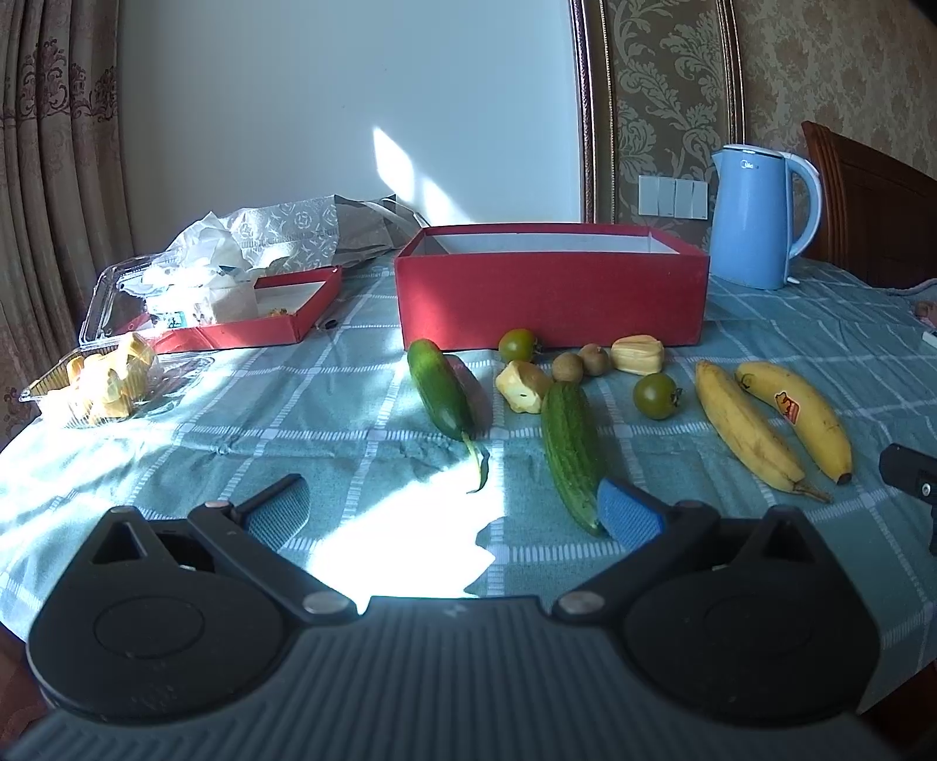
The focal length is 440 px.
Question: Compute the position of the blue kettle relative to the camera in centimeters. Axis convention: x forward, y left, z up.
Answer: (55.9, -47.8, 19.4)

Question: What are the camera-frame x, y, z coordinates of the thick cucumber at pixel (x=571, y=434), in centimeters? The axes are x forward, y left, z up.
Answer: (25.6, -7.1, -3.8)

